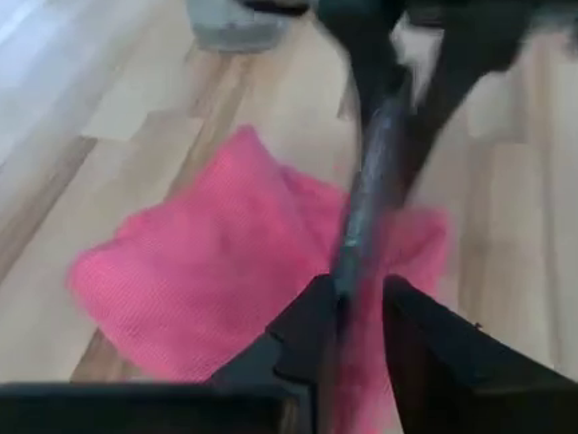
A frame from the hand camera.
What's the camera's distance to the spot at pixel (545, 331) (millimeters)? 195 mm.
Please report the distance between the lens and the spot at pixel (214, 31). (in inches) Close to 13.4 in.
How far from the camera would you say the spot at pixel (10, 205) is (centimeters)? Roughly 28.4 cm from the viewpoint.
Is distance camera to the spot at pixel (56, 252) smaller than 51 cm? yes
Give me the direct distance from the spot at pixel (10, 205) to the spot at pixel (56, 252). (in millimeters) That's roughly 56 mm.
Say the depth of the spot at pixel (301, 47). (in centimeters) 34.3 cm or so.
